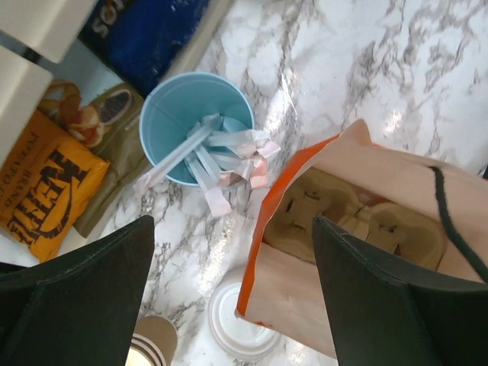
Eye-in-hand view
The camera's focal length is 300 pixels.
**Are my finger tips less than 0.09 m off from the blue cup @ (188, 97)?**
no

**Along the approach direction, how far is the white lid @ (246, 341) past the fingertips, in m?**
0.007 m from the fingertips.

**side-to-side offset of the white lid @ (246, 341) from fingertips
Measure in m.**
Roughly 0.007 m to the right.

